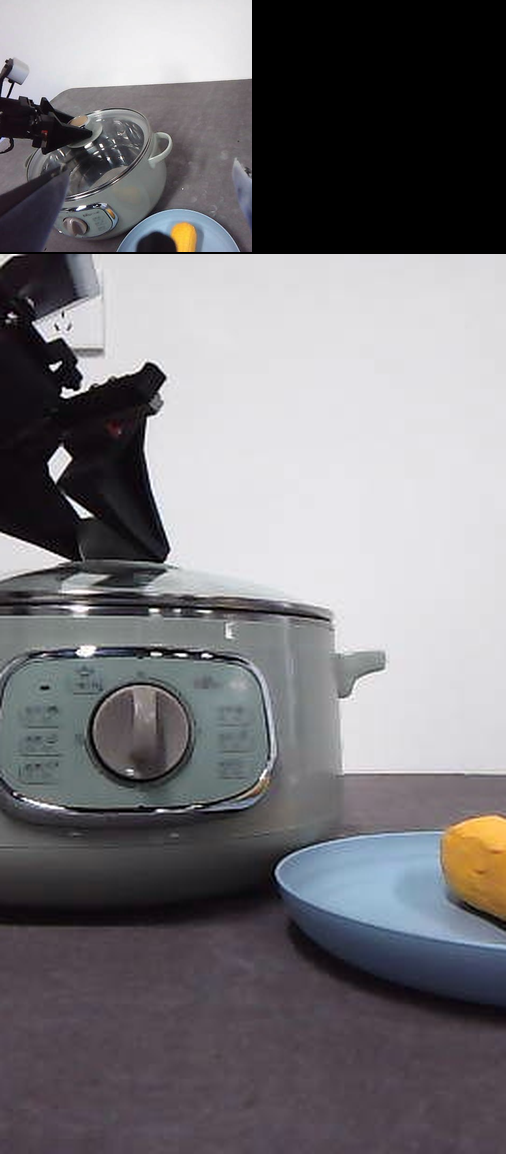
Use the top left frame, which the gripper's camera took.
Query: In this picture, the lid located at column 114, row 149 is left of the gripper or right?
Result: Left
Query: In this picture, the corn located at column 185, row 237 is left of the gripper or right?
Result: Right
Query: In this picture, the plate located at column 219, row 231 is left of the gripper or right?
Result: Right
